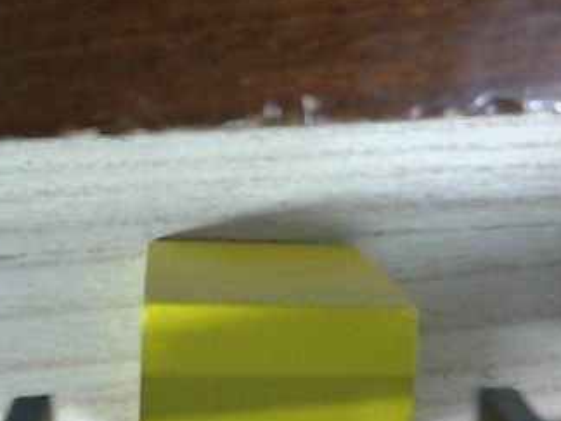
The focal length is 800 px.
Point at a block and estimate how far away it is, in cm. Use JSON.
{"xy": [281, 345], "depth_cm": 14.4}
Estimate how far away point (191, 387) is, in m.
0.14
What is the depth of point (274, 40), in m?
0.10
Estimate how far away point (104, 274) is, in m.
0.19
